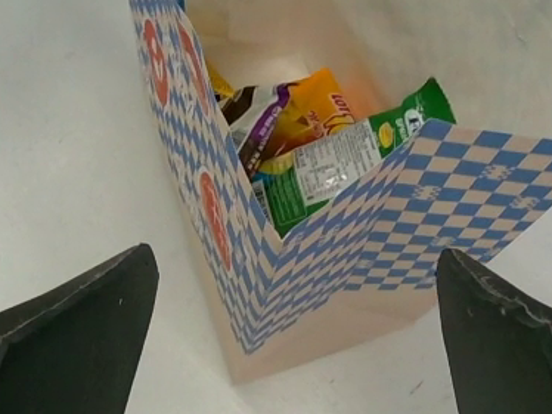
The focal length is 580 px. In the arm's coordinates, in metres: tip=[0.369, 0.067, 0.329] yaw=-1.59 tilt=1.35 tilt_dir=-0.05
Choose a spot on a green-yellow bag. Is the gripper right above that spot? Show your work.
Green-yellow bag: pixel (357, 153)
Going straight down, the gripper lands at: (254, 407)
Gap right in the image ≈ 0.060 m
Gap up in the image ≈ 0.159 m
Image right, in the arm's axes = (cos(yaw), sin(yaw)) = (cos(-1.59), sin(-1.59)) = (-0.019, -1.000)
Image up, in the arm's axes = (-sin(yaw), cos(yaw)) = (1.000, -0.019)
Move = gap right × image right + gap up × image up = 0.060 × (-0.019, -1.000) + 0.159 × (1.000, -0.019) = (0.158, -0.063) m
New position = tip + move = (0.369, 0.067) + (0.158, -0.063) = (0.527, 0.004) m
Length of the move = √(0.158² + (-0.063)²) = 0.170 m
Lined up (within 0.02 m)? 0.170 ≥ 0.02, so no
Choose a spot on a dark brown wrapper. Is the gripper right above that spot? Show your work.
Dark brown wrapper: pixel (261, 123)
Going straight down, the gripper lands at: (254, 407)
Gap right in the image ≈ -0.008 m
Gap up in the image ≈ 0.181 m
Image right, in the arm's axes = (cos(yaw), sin(yaw)) = (cos(-1.59), sin(-1.59)) = (-0.019, -1.000)
Image up, in the arm's axes = (-sin(yaw), cos(yaw)) = (1.000, -0.019)
Move = gap right × image right + gap up × image up = -0.008 × (-0.019, -1.000) + 0.181 × (1.000, -0.019) = (0.181, 0.005) m
New position = tip + move = (0.369, 0.067) + (0.181, 0.005) = (0.550, 0.072) m
Length of the move = √(0.181² + 0.005²) = 0.181 m
Lined up (within 0.02 m)? 0.181 ≥ 0.02, so no
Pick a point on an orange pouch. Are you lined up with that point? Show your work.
Orange pouch: pixel (321, 105)
Going straight down, the gripper lands at: (254, 407)
Gap right in the image ≈ 0.038 m
Gap up in the image ≈ 0.218 m
Image right, in the arm's axes = (cos(yaw), sin(yaw)) = (cos(-1.59), sin(-1.59)) = (-0.019, -1.000)
Image up, in the arm's axes = (-sin(yaw), cos(yaw)) = (1.000, -0.019)
Move = gap right × image right + gap up × image up = 0.038 × (-0.019, -1.000) + 0.218 × (1.000, -0.019) = (0.217, -0.042) m
New position = tip + move = (0.369, 0.067) + (0.217, -0.042) = (0.586, 0.025) m
Length of the move = √(0.217² + (-0.042)²) = 0.221 m
Lined up (within 0.02 m)? 0.221 ≥ 0.02, so no
